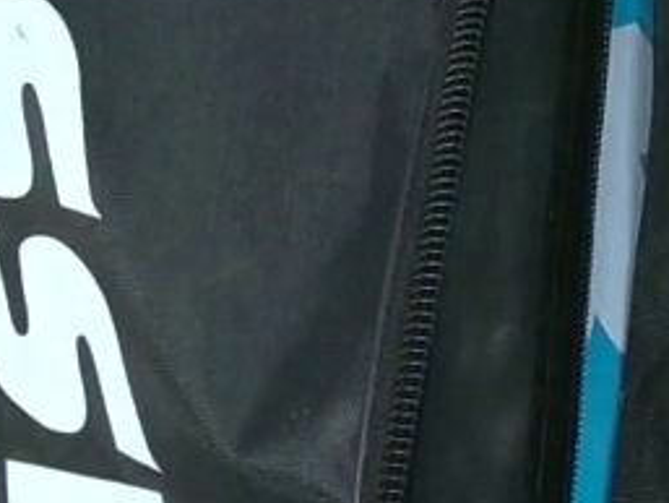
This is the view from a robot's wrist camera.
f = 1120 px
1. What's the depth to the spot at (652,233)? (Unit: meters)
0.232 meters.
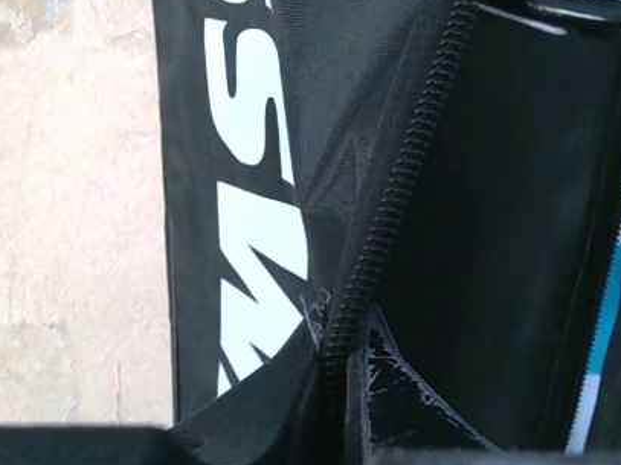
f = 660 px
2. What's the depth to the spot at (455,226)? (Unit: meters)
0.190 meters.
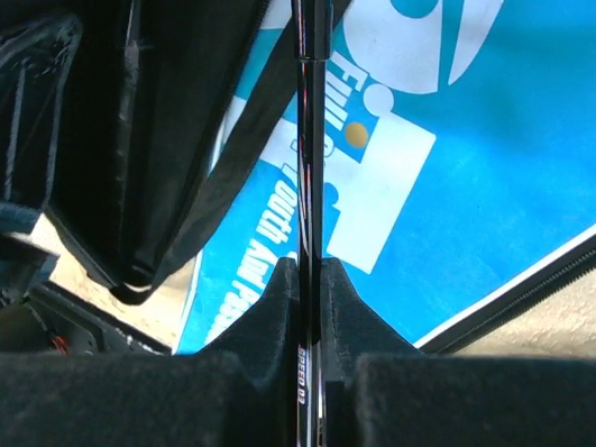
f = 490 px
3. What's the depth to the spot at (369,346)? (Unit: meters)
0.081 meters.
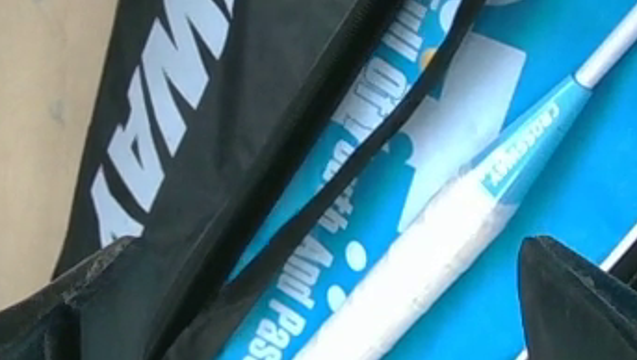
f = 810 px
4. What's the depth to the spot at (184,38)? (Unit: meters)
0.348 meters.
